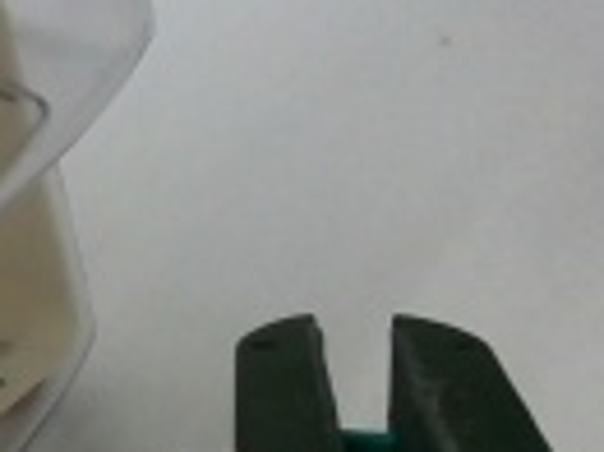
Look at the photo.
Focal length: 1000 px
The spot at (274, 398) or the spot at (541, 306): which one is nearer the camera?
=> the spot at (274, 398)
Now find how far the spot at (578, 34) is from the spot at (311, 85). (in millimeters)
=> 96mm
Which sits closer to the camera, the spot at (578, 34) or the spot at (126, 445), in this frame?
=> the spot at (126, 445)
